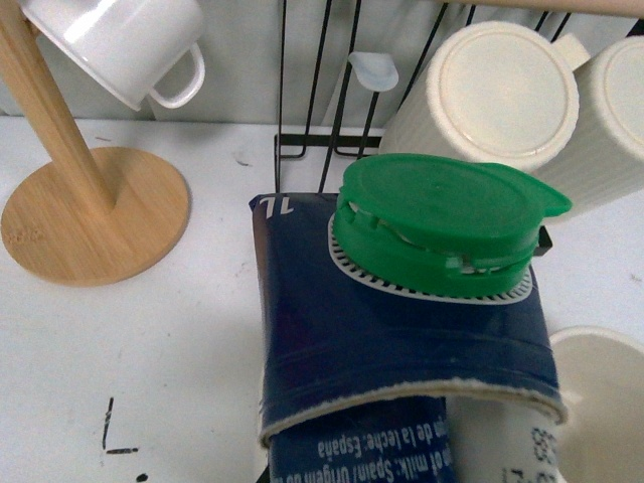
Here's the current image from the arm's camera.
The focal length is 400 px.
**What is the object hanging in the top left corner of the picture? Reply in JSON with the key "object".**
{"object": "white mug"}

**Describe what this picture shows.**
A dark blue carton with a green cap is seen close up over a white surface, with white mugs, a wooden stand and a black wire rack around it.

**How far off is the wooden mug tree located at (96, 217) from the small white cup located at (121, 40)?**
They're about 13.5 centimetres apart.

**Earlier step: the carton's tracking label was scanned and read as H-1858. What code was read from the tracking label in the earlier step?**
H-1858

